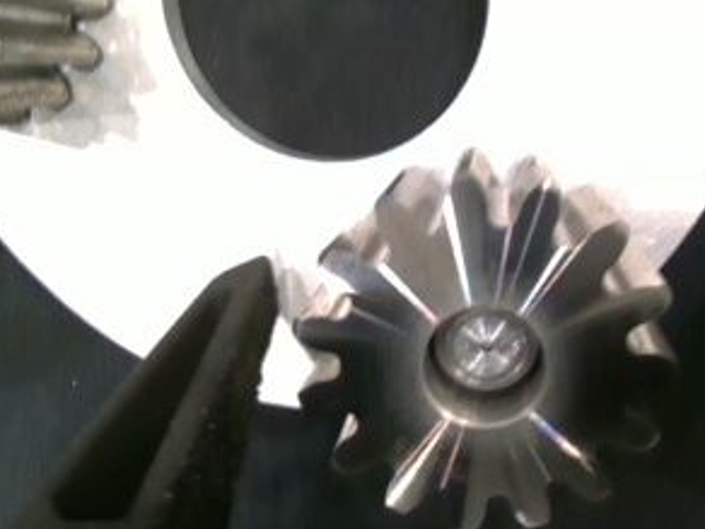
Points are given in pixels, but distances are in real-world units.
distance from the spot at pixel <443, 228> to the spot at pixel <653, 527> is roughly 0.081 m
As the crow flies, the spot at pixel <15, 27> to the spot at pixel <288, 247> is 0.048 m.
Seen from the camera, the spot at pixel <443, 228> lies at a depth of 0.101 m.
The front-to-back separation from the spot at pixel <15, 27> back to the spot at pixel <653, 527> is 0.027 m.
Depth comparison of the spot at pixel <288, 247> and the spot at pixel <406, 489>: the farther is the spot at pixel <288, 247>.
From the lens, the spot at pixel <435, 95> is about 0.128 m away.
By my estimate, the spot at pixel <674, 250> is 0.121 m from the camera.
